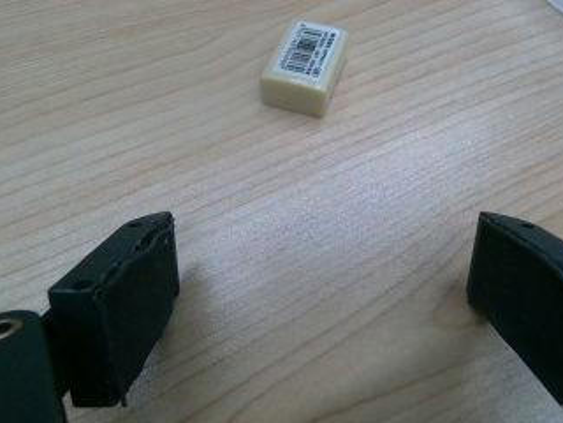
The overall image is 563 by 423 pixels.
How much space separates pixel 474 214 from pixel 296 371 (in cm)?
7.0

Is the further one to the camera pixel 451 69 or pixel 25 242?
pixel 451 69

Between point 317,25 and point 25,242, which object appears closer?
point 25,242

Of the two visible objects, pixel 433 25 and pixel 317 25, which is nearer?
pixel 317 25

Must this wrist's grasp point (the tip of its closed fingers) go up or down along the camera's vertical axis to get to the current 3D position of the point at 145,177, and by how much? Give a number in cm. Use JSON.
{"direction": "up", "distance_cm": 1.8}

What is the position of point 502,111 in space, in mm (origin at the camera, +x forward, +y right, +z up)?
(133, 78, 35)

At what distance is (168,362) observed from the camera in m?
0.10

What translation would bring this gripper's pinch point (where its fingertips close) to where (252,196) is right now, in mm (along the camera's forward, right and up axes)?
(5, -20, 12)

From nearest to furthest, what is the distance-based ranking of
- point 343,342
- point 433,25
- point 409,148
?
point 343,342
point 409,148
point 433,25

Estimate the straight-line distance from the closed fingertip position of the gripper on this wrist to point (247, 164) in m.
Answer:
0.03

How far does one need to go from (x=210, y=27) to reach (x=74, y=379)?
0.14m

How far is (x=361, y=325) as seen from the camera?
0.10 m

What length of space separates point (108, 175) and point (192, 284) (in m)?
0.05

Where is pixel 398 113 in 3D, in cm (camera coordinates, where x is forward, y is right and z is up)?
(13.3, 4.1, 3.4)

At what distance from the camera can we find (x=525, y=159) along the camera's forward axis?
0.12m

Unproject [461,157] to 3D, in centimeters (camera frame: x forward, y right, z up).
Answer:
(12.4, 5.9, 1.8)

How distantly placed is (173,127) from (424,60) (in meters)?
0.10

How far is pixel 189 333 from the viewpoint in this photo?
0.324 feet

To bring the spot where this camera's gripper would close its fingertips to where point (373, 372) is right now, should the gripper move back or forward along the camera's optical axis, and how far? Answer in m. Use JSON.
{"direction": "back", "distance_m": 0.019}

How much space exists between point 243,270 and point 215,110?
6.0 centimetres

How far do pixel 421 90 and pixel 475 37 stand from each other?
0.131 feet

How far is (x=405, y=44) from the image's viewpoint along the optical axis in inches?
5.92

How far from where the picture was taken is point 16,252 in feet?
0.36

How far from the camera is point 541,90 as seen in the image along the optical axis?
138mm

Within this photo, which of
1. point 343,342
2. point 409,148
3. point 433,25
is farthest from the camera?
point 433,25

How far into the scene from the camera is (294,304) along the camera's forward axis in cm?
10.2

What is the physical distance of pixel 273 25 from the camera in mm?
157
